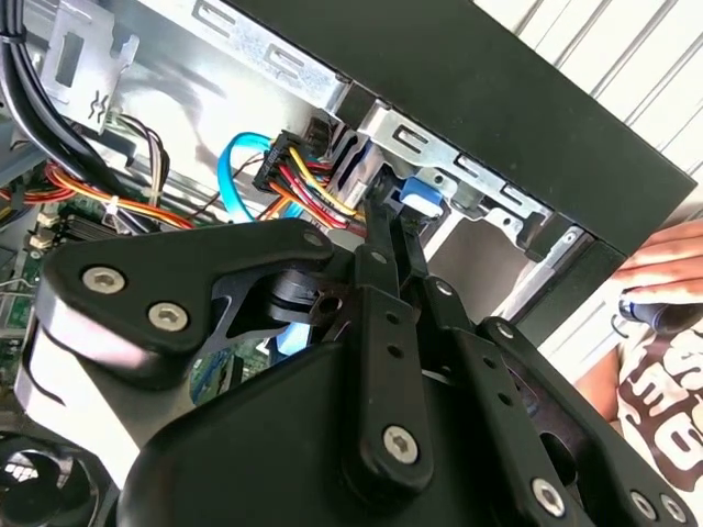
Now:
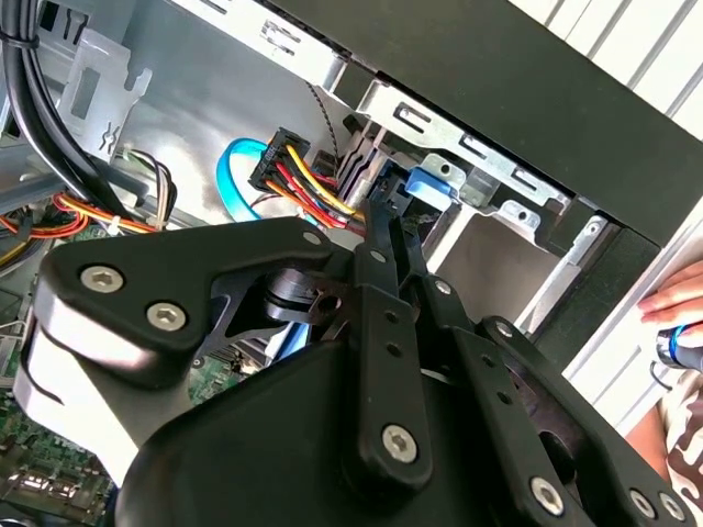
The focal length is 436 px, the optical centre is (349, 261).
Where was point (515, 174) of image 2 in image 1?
[503, 190]
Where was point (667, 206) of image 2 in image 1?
[638, 222]
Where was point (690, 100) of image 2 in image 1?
[686, 69]
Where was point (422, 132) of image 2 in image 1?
[419, 152]
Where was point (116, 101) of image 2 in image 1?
[103, 68]
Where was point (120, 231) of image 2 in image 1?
[118, 209]
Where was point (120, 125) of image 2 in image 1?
[108, 94]
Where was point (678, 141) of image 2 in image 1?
[656, 165]
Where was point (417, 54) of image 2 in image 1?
[419, 83]
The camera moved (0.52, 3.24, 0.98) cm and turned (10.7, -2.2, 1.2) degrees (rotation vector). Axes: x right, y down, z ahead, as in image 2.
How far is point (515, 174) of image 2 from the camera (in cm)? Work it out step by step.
Same point in image 1: (503, 190)
Lens distortion: small
Corrected for the turn = (503, 190) rotated by (-10.7, 2.2, -1.2) degrees = (519, 268)
Disparity in y = 268 - 174 = 94 px
Pixels from centre = 268 - 261 = 7 px
Depth = (focal length * move down - pixels from centre * move ahead) / disparity = (436 * 3.24 - 7 * 0.98) / 94 = (1412.64 - 6.86) / 94 = 1405.78 / 94 = 15.0 cm
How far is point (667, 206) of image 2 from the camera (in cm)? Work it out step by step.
Same point in image 1: (638, 222)
Lens distortion: small
Corrected for the turn = (638, 222) rotated by (-10.7, 2.2, -1.2) degrees = (663, 297)
Disparity in y = 297 - 206 = 91 px
Pixels from centre = 297 - 261 = 36 px
Depth = (focal length * move down - pixels from centre * move ahead) / disparity = (436 * 3.24 - 36 * 0.98) / 91 = (1412.64 - 35.28) / 91 = 1377.36 / 91 = 15.1 cm
